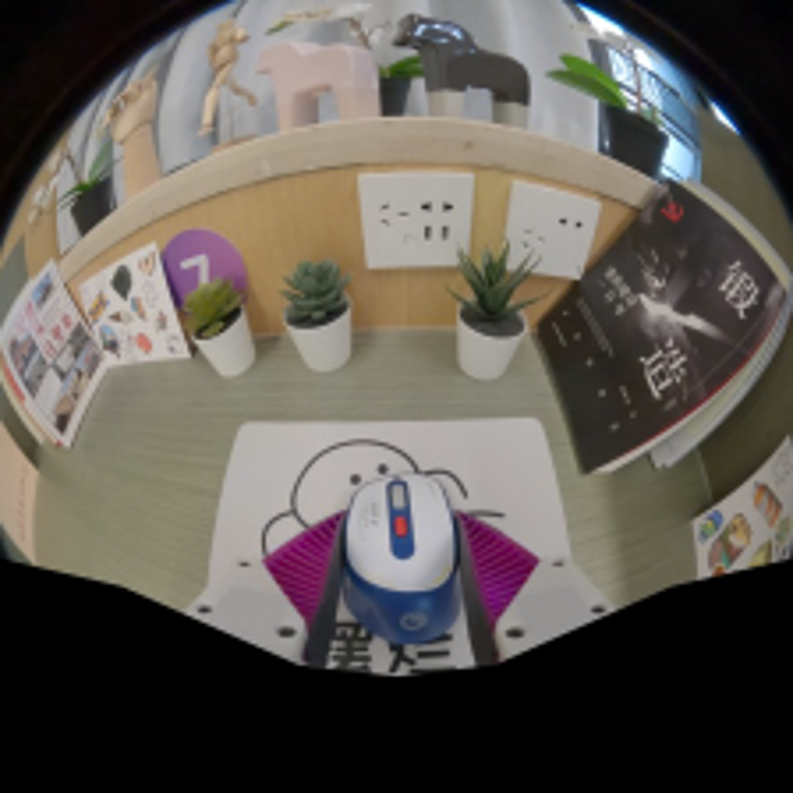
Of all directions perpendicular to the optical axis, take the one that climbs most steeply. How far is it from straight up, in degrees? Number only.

52

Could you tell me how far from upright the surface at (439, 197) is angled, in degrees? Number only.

4

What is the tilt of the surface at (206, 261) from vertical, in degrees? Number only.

3

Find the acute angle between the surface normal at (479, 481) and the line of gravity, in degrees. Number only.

0

